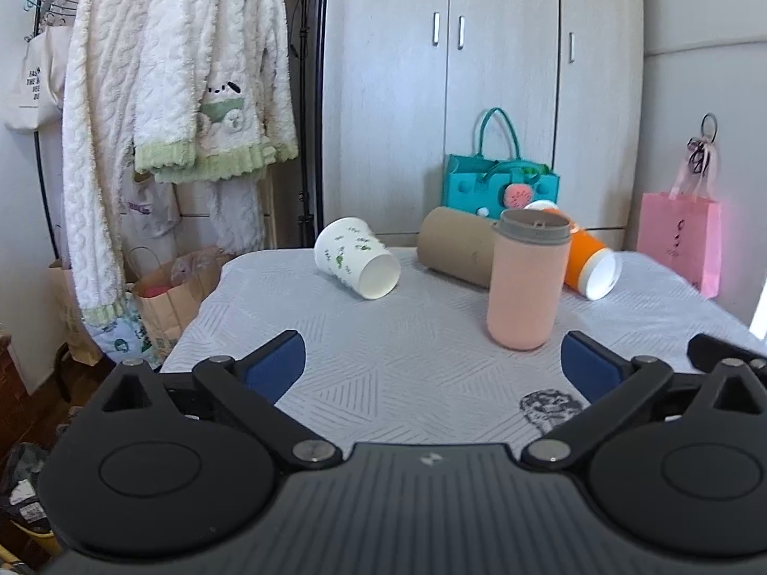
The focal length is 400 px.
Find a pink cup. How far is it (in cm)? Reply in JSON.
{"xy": [532, 240], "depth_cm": 29.2}
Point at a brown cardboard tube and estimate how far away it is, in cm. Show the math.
Pixel: (455, 242)
Opposite edges: (450, 275), (466, 213)
Apparent size = √((466 − 450)² + (275 − 213)²) = 64 px
Real size ≈ 7.2 cm
Depth = focal length × real size / apparent size = 400 × 7.2 / 64 = 45.0 cm
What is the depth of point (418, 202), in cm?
115.6
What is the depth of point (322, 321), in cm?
36.1
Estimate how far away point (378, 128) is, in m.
1.06
